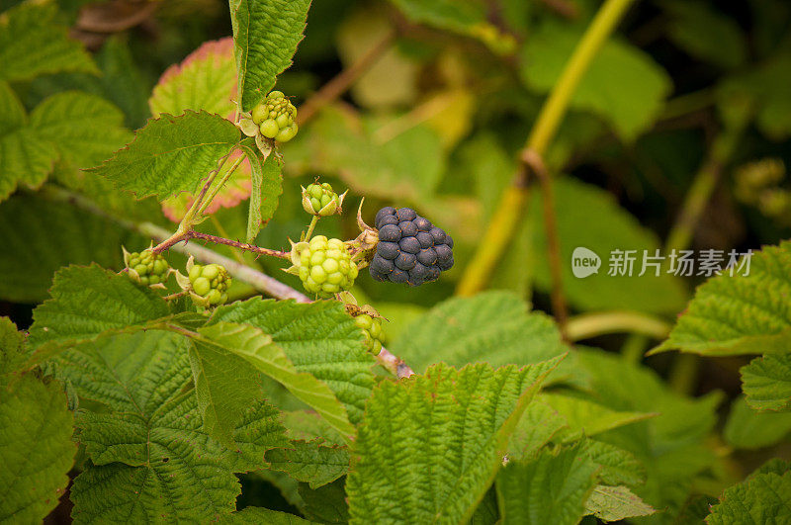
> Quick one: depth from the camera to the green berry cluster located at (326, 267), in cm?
15.7 centimeters
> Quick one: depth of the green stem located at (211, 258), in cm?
18.3 centimeters
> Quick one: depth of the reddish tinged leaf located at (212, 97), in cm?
20.8 centimeters
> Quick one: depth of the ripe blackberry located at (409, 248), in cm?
16.5 centimeters
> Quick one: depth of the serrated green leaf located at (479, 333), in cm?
24.1 centimeters
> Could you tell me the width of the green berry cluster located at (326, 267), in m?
0.012 meters
